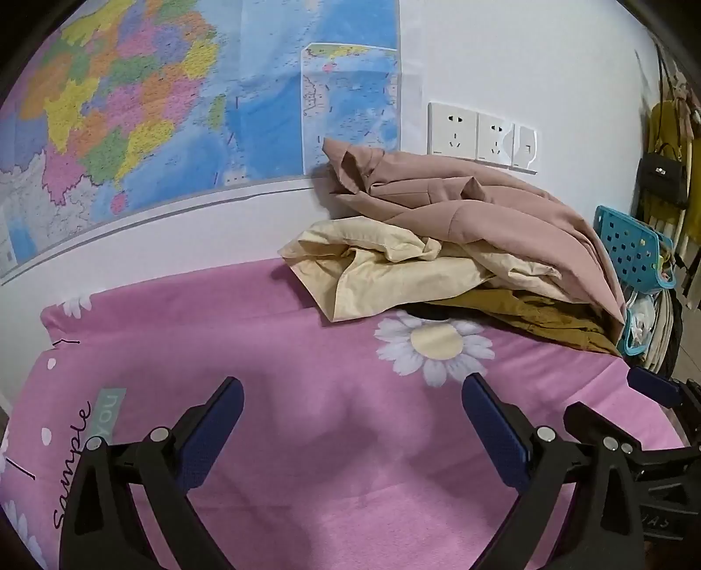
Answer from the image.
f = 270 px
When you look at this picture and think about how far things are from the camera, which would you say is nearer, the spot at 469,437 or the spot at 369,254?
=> That would be the spot at 469,437.
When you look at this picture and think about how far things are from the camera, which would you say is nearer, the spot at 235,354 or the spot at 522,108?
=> That would be the spot at 235,354.
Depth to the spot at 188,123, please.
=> 23 cm.
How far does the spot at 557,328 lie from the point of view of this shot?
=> Close to 26 cm.
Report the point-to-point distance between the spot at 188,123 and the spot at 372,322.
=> Somewhere around 34 cm.
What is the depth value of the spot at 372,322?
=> The spot at 372,322 sits about 31 cm away.
